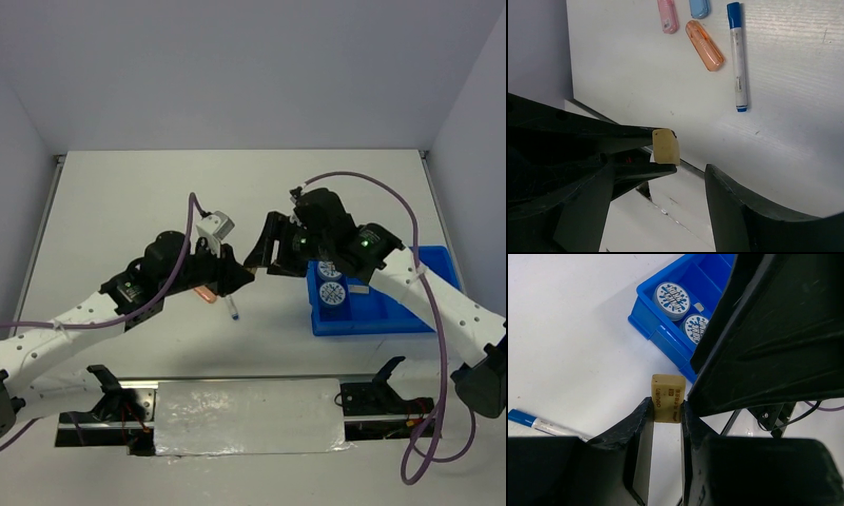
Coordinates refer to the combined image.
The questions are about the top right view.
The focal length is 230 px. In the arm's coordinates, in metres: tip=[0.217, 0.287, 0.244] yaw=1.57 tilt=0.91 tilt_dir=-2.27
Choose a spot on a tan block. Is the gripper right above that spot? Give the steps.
Tan block: at (666, 146)
Going straight down, the gripper lands at: (675, 161)
Gap right in the picture ≈ -0.008 m
Gap up in the picture ≈ 0.009 m
Picture right, in the arm's axes = (cos(yaw), sin(yaw)) = (cos(1.57), sin(1.57)) = (0.001, 1.000)
Picture up, in the arm's axes = (-sin(yaw), cos(yaw)) = (-1.000, 0.001)
Move = gap right · picture right + gap up · picture up = -0.008 · (0.001, 1.000) + 0.009 · (-1.000, 0.001) = (-0.009, -0.008) m
Target = tip + move = (0.217, 0.287) + (-0.009, -0.008) = (0.208, 0.279) m
Length of the move = √((-0.009)² + (-0.008)²) = 0.012 m
Lined up (within 0.02 m)? 0.012 < 0.02, so yes
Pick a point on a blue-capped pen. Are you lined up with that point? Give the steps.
Blue-capped pen: at (737, 56)
Going straight down, the gripper lands at: (675, 161)
Gap right in the picture ≈ -0.069 m (measured parallel to the ground, though from here the point appears right of the landing spot)
Gap up in the picture ≈ 0.071 m
Picture right, in the arm's axes = (cos(yaw), sin(yaw)) = (cos(1.57), sin(1.57)) = (0.001, 1.000)
Picture up, in the arm's axes = (-sin(yaw), cos(yaw)) = (-1.000, 0.001)
Move = gap right · picture right + gap up · picture up = -0.069 · (0.001, 1.000) + 0.071 · (-1.000, 0.001) = (-0.071, -0.069) m
Target = tip + move = (0.217, 0.287) + (-0.071, -0.069) = (0.146, 0.218) m
Length of the move = √((-0.071)² + (-0.069)²) = 0.099 m
Lined up (within 0.02 m)? 0.099 ≥ 0.02, so no
